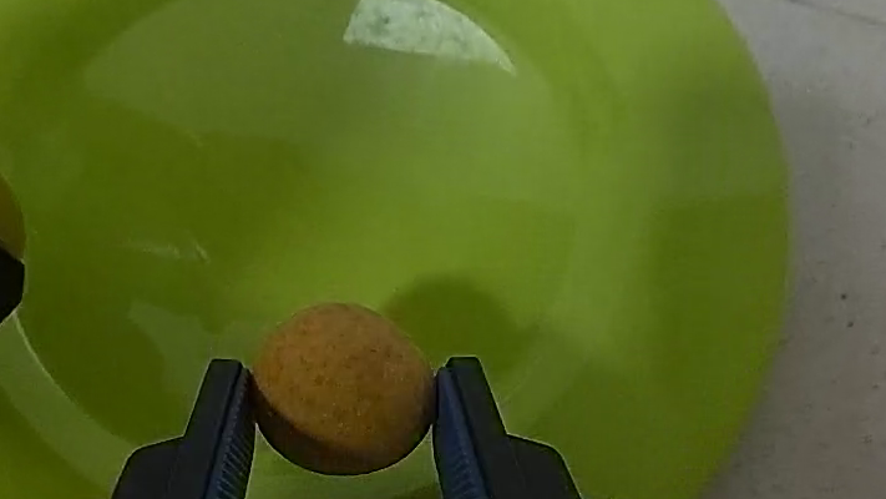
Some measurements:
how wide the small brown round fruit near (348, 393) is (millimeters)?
Close to 26 mm.

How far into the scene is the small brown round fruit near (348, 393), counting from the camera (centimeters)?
It's about 10.9 cm away.

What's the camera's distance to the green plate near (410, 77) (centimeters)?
It's roughly 18.4 cm from the lens.

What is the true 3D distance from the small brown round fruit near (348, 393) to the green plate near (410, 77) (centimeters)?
Roughly 9.4 cm in a straight line.

